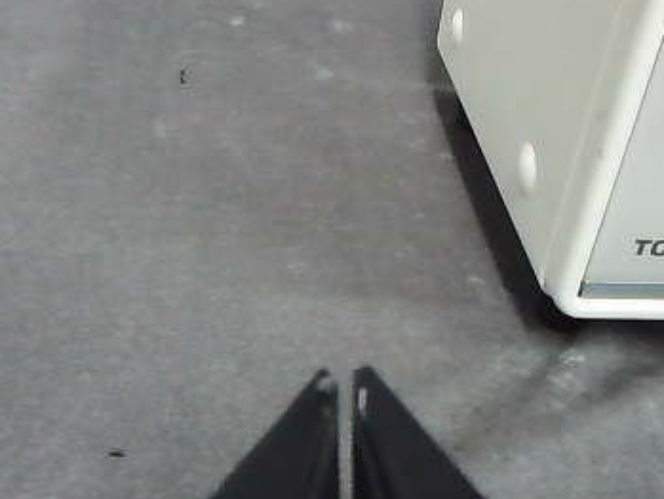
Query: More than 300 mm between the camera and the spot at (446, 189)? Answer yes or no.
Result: yes
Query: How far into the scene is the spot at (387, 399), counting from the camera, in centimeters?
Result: 10.6 cm
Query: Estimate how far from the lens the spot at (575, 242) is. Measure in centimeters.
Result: 27.1 cm
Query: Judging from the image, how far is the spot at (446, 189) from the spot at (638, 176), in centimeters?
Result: 14.0 cm
